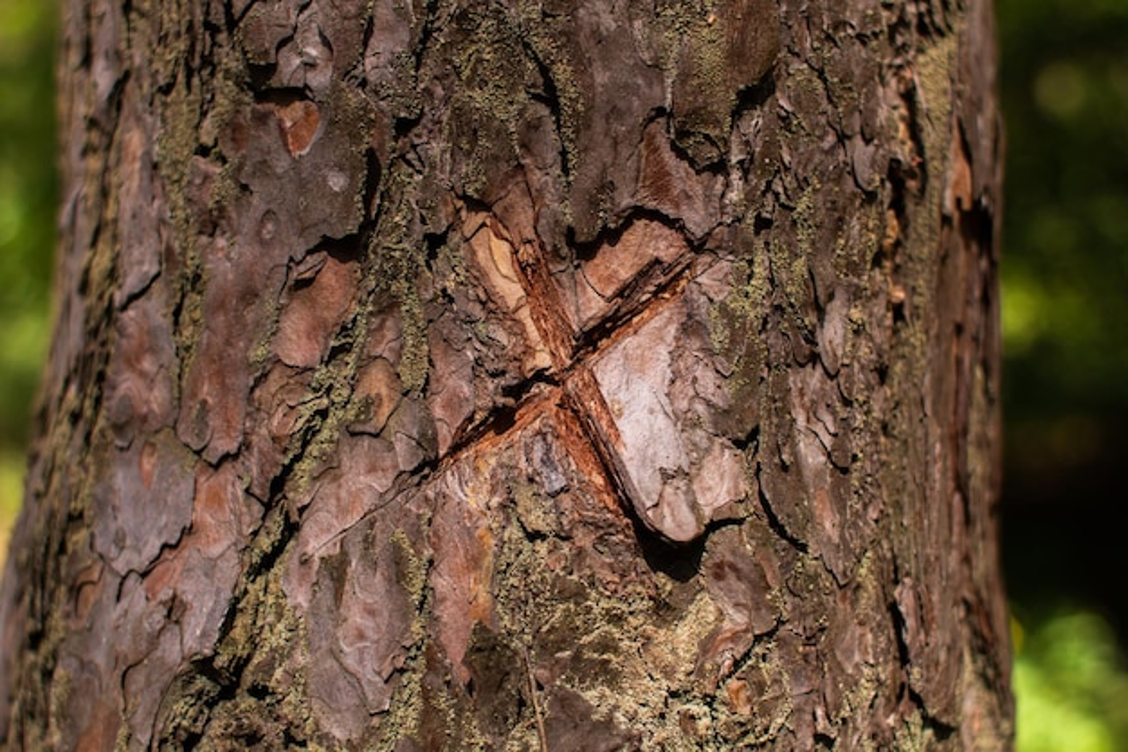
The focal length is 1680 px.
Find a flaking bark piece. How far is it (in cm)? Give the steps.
Position in the image: (669, 424)
Endpoints: (653, 318), (687, 540)
Size in pixels = √((687 - 653)² + (540 - 318)²) = 225 px
Real size ≈ 7.5 cm
Distance from the camera = focal length × real size / size in pixels = 1680 × 7.5 / 225 = 56.0 cm
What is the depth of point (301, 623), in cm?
58.2
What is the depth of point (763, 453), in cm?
57.5
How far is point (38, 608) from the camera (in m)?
0.652
